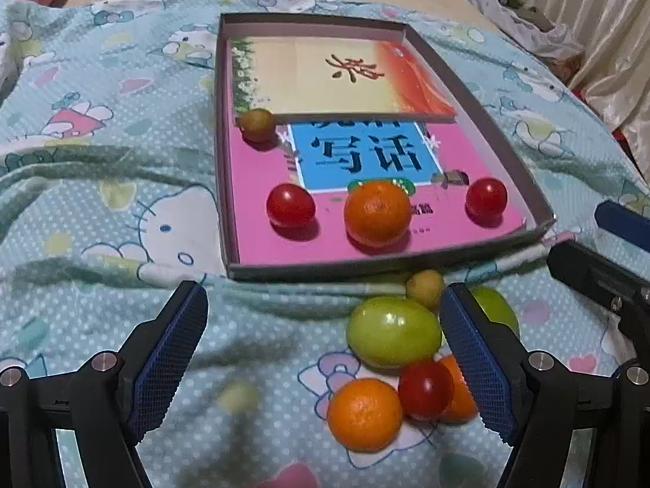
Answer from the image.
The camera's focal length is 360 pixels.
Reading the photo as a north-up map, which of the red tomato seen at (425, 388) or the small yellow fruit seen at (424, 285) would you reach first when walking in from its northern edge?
the small yellow fruit
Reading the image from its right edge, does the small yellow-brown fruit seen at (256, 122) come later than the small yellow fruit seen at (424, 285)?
yes
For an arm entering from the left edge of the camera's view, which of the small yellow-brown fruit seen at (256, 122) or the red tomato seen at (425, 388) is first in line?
the small yellow-brown fruit
